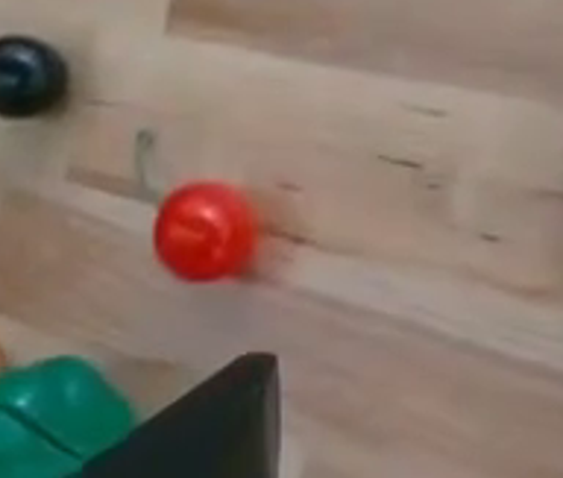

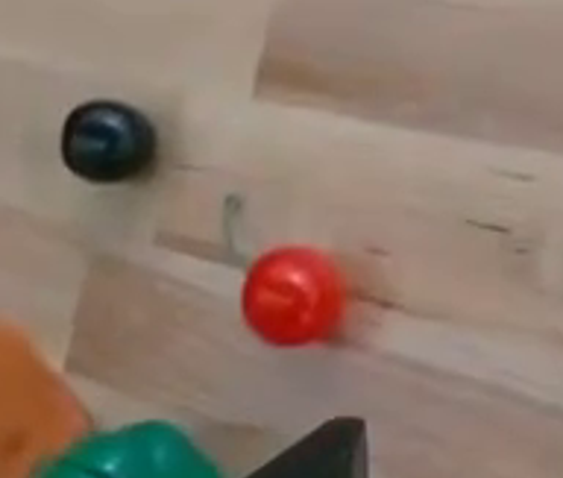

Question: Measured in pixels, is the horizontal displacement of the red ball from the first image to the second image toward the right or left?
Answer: right

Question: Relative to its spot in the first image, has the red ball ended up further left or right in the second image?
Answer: right

